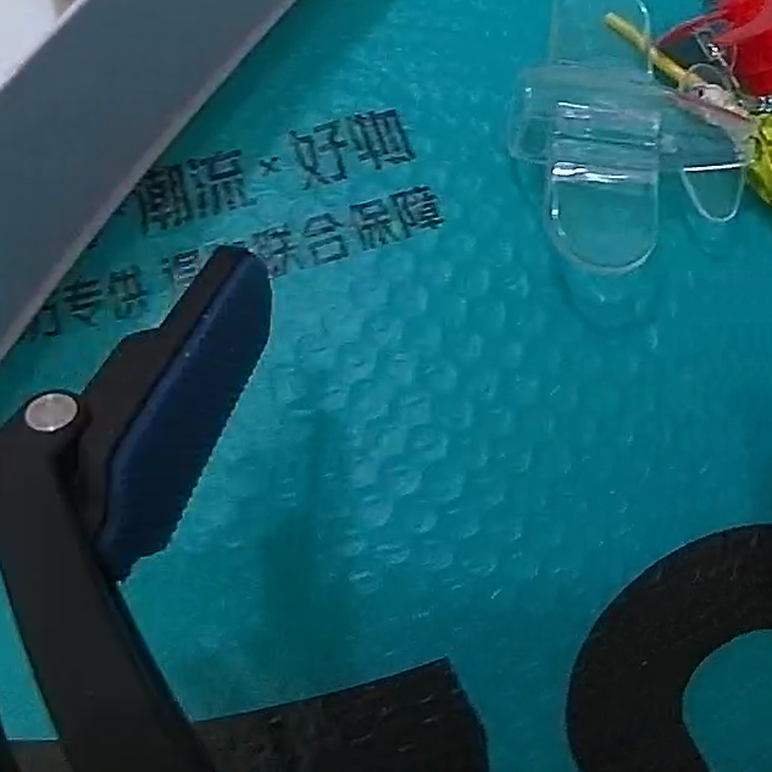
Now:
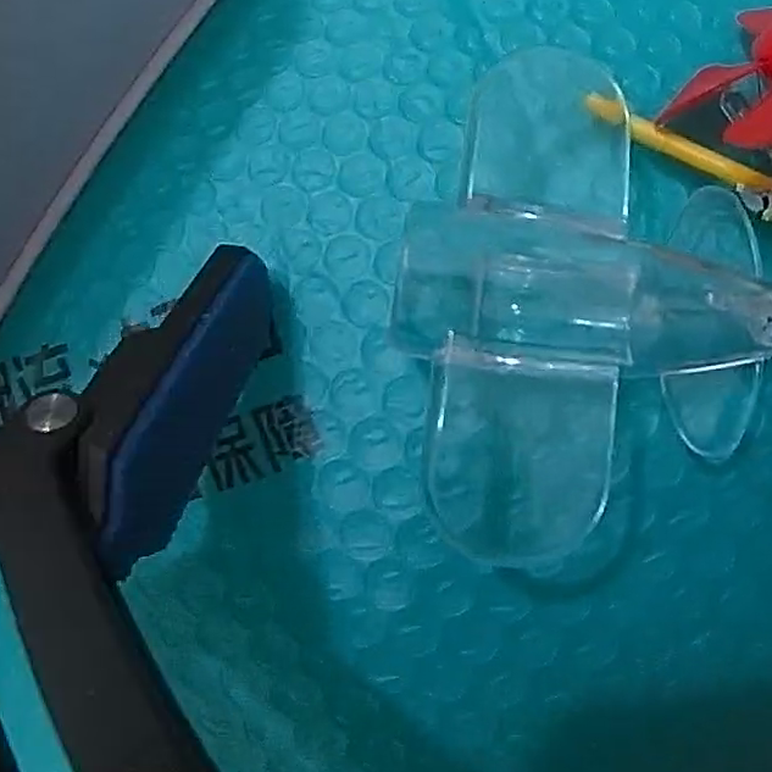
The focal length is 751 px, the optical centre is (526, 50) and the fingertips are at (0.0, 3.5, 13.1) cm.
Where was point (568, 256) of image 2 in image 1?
[615, 106]
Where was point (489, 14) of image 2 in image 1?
out of view
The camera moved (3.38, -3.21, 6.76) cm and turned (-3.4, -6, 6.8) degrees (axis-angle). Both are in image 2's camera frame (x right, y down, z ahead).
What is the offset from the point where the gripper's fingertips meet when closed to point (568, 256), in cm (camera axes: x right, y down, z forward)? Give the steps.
In image 1: (615, 106)
Lens distortion: small
Corrected for the turn = (615, 106) rotated by (3.4, 6, -6.8) degrees = (699, 46)
Shift in y = 46 - 256 = -210 px
Pixels from centre = 46 - 50 = -4 px
Depth = (focal length * move down - pixels from centre * move ahead) / shift = (751 * (-3.21) - (-4) * 6.76) / (-210) = (-2410.71 - (-27.04)) / (-210) = -2383.67 / (-210) = 11.4 cm
Right of the camera = (x - centre x) * depth / focal length = (568 - 526) * 11.4 / 751 = 0.6 cm
Down from the camera = (y - centre y) * depth / focal length = (256 - 50) * 11.4 / 751 = 3.1 cm
Offset = (right, down, depth) - fingertips = (0.6, 3.1, 11.4) - (0.0, 3.5, 13.1) = (0.6, -0.4, -1.7) cm
Between the fingers? yes
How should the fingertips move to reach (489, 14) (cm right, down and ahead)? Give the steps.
In image 1: out of view, so can't triangulate
Depth: about 14.4 cm
Right of the camera = (x - centre x) * depth / focal length = (489 - 526) * 14.4 / 751 = -0.7 cm
Down from the camera = (y - centre y) * depth / focal length = (14 - 50) * 14.4 / 751 = -0.7 cm
Offset = (right, down, depth) - fingertips = (-0.7, -0.7, 14.4) - (0.0, 3.5, 13.1) = (-0.7, -4.2, 1.3) cm
Between the fingers? no
